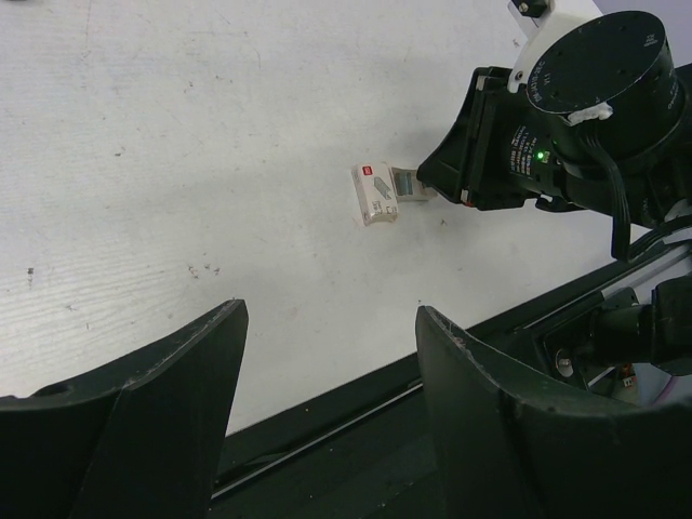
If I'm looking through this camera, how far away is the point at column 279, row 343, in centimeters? 32.4 centimeters.
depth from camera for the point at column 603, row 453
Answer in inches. 1.8 inches.
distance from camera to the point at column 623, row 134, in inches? 7.6 inches.
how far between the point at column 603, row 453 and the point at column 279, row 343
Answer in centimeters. 29.1 centimeters.
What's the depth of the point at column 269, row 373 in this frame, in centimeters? 31.6 centimeters.
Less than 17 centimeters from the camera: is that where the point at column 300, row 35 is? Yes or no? No.
